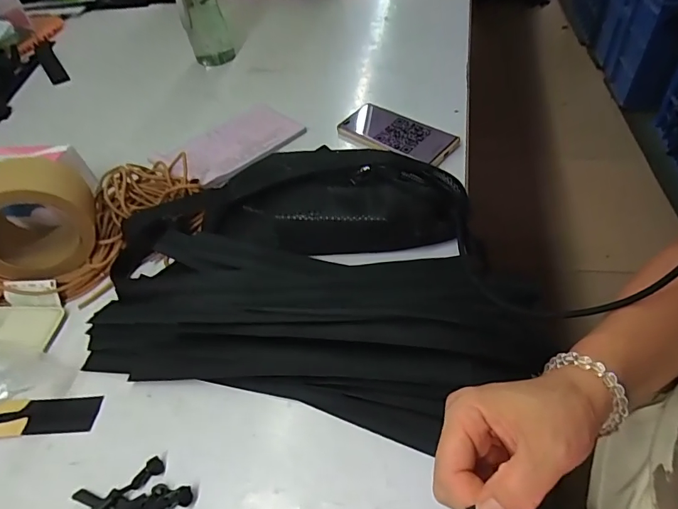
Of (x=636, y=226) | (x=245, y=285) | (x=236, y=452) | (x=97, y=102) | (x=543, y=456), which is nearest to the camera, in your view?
(x=543, y=456)

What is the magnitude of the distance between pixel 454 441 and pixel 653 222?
220.8 centimetres

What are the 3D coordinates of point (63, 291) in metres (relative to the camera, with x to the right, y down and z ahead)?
(-0.281, 0.039, 0.470)

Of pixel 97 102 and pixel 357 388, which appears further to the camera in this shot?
pixel 97 102

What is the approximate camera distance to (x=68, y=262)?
48.3 centimetres

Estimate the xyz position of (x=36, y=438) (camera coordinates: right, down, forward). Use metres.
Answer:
(-0.249, 0.152, 0.381)

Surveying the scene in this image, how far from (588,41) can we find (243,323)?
243.5cm

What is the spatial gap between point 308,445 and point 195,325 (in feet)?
0.50

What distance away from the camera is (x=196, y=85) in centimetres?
82.7

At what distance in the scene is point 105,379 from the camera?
0.41m

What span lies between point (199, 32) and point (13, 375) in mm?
608

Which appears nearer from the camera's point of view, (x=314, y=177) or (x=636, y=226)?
(x=314, y=177)

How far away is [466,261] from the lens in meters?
0.44

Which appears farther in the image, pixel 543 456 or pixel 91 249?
pixel 91 249

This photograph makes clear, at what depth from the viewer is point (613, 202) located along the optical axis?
189.6 cm

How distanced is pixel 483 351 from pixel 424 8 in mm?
835

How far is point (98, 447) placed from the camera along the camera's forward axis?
371 mm

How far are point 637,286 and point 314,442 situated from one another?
0.29 m

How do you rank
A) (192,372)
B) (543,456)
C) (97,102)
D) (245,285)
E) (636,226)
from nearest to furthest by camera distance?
(543,456) → (192,372) → (245,285) → (97,102) → (636,226)

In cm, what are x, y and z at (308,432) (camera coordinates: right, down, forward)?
(-2.4, 14.5, 35.5)

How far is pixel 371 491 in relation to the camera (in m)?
0.32

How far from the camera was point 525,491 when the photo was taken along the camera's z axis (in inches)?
8.11

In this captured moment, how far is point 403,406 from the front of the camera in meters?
0.35
